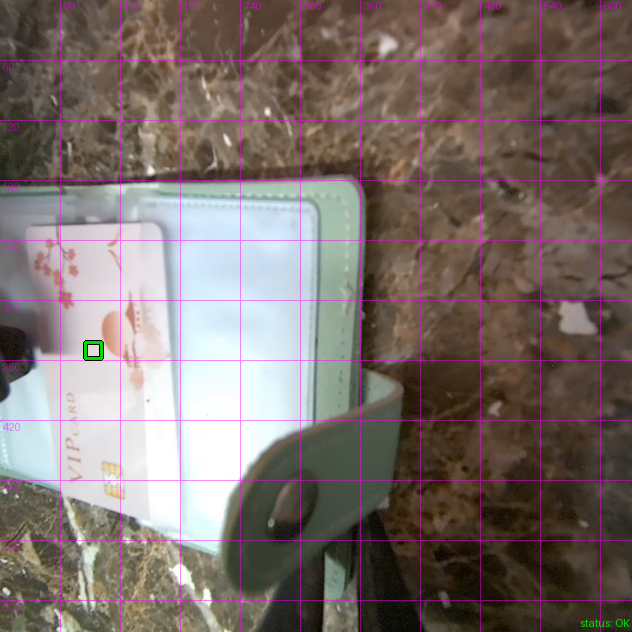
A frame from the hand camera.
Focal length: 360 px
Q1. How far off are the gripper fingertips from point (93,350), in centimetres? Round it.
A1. Approximately 9 cm.

